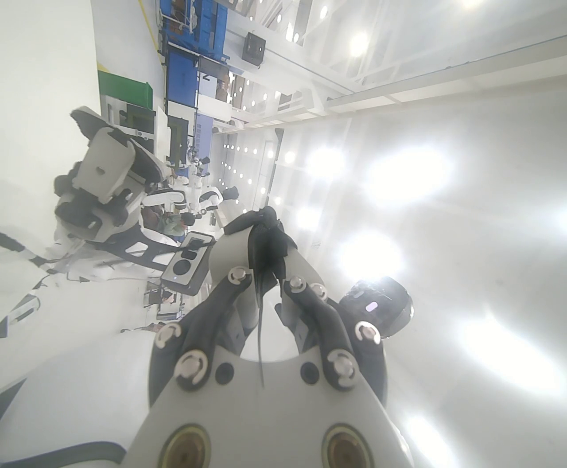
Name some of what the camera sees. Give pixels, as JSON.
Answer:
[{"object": "black zip tie", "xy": [261, 337]}]

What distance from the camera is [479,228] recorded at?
6.039 feet

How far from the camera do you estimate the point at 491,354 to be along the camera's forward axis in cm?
155.2

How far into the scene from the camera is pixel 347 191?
317.6 cm

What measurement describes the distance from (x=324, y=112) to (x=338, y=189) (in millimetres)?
1276

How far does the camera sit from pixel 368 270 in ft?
8.591

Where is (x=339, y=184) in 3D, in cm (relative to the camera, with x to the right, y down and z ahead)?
(111.6, -81.3, 331.7)

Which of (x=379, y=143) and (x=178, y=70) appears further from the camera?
(x=178, y=70)

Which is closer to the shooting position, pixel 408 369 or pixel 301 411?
pixel 301 411

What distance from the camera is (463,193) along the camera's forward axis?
1.942m

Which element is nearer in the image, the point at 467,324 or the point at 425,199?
the point at 467,324

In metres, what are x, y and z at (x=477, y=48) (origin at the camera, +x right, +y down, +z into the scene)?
(1.776, -1.596, 1.714)

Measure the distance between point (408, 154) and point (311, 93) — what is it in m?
1.767

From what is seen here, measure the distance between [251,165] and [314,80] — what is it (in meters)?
3.896

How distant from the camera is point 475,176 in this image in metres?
1.873

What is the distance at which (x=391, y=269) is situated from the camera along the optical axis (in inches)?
96.66

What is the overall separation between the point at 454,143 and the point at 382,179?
2.380 feet

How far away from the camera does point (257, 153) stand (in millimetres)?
6385
